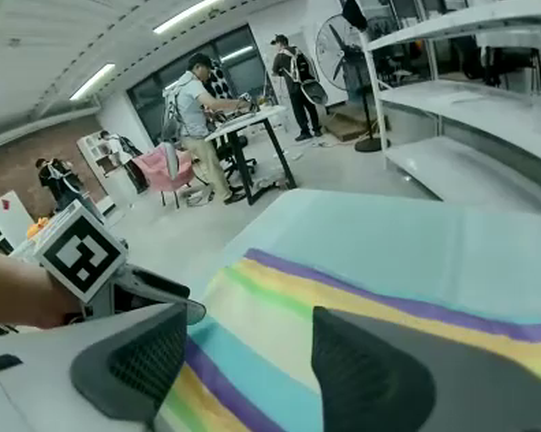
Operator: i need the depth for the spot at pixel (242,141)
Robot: Looks like 2.64 m.
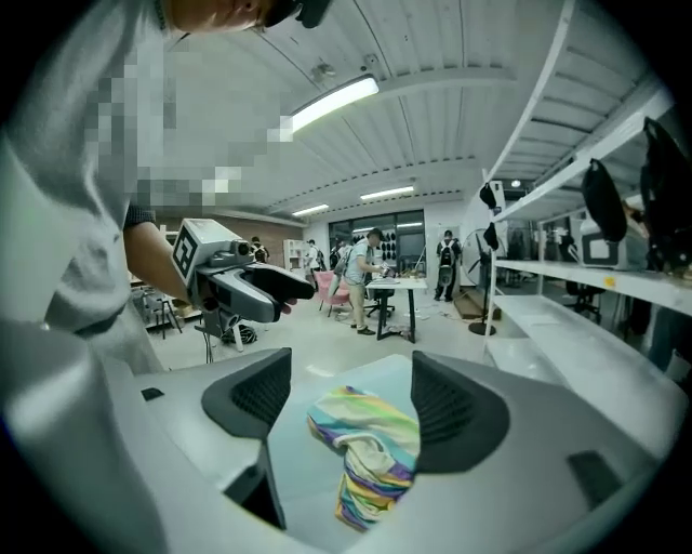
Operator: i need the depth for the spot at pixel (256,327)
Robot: Looks like 2.62 m.
